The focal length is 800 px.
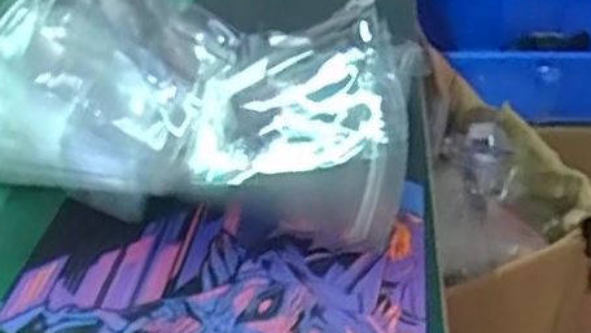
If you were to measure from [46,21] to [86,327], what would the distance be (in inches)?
10.53

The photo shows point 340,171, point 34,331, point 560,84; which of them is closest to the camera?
point 34,331

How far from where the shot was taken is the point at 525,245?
109.7cm

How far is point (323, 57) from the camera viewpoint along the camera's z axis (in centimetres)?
66.6

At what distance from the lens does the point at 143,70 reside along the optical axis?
69.0 cm

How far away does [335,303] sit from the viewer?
567mm

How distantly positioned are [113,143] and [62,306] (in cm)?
12.2

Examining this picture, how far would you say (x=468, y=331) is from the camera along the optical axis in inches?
41.18

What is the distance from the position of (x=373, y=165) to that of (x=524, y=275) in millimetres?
526

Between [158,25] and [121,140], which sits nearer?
[121,140]

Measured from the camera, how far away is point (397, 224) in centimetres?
64.2

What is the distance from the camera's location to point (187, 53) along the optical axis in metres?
0.736

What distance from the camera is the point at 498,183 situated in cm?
112.4

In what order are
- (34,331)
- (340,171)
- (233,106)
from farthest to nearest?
1. (233,106)
2. (340,171)
3. (34,331)

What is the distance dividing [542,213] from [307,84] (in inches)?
22.61

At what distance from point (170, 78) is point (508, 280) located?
1.838 feet

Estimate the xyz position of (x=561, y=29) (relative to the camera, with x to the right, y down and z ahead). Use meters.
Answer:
(0.539, -0.278, 1.620)

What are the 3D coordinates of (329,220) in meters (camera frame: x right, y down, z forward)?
(0.027, 0.042, 0.623)

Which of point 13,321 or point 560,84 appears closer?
point 13,321

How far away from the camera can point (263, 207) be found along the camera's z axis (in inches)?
24.71

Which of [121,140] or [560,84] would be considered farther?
[560,84]

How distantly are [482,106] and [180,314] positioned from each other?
2.955 feet

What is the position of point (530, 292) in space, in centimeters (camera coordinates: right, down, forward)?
(31.3, 16.7, 106.0)
